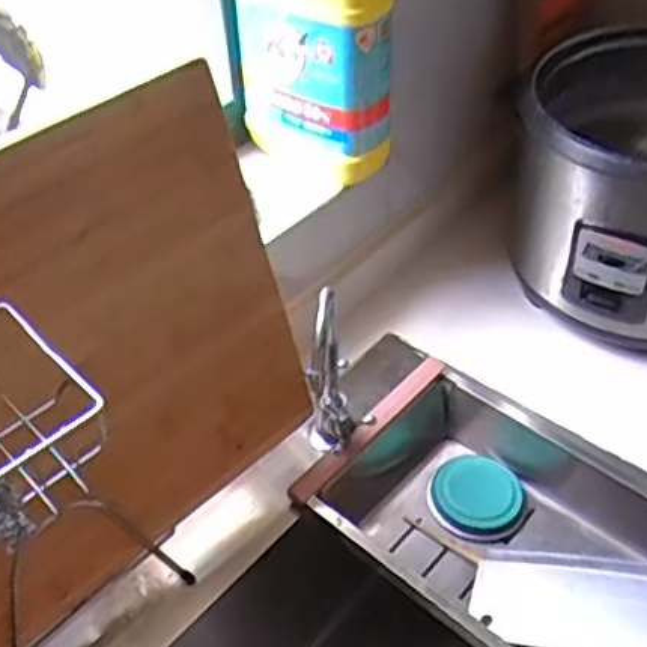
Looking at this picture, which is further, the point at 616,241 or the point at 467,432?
the point at 467,432

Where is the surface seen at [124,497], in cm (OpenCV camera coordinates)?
(-14.2, 12.4, 61.1)

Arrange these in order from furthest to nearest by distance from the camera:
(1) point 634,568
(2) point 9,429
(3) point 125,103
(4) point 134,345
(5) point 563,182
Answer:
(5) point 563,182
(1) point 634,568
(4) point 134,345
(3) point 125,103
(2) point 9,429

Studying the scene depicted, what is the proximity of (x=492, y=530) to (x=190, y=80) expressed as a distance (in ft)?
1.47

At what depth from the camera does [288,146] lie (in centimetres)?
80.3

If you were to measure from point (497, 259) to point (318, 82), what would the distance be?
0.880 feet

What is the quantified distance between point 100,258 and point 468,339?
0.46 metres

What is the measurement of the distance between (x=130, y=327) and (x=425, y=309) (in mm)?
406

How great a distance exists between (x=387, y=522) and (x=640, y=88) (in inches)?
20.32

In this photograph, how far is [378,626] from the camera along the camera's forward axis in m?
0.81

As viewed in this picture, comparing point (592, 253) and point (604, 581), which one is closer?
point (604, 581)

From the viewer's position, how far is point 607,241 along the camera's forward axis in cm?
73.5

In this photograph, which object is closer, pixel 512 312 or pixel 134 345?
pixel 134 345

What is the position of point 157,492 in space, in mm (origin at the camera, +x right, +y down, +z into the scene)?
(-121, 123, 626)

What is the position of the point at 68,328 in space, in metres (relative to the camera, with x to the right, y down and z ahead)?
(-0.166, 0.003, 0.553)

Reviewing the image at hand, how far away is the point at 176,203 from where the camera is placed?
578 millimetres

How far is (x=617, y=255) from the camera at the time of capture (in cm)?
73.9

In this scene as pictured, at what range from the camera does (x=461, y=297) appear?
90.0cm

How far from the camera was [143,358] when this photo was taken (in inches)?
23.43

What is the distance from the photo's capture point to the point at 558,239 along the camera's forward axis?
78.3 centimetres

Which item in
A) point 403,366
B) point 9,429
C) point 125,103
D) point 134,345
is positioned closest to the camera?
point 9,429

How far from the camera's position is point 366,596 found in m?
0.82

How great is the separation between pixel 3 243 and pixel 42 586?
0.24m
